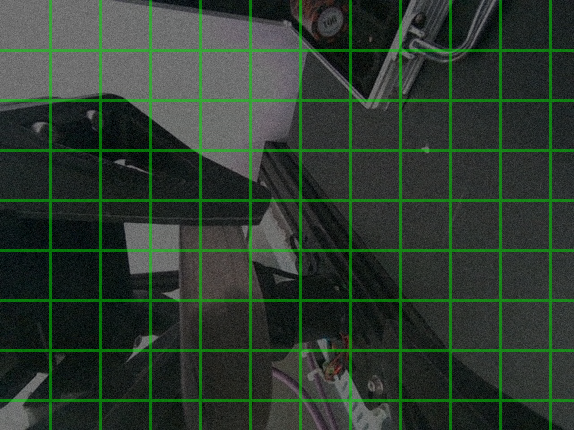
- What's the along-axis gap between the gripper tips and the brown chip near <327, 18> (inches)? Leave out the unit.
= 12.5
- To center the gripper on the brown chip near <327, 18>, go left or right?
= right
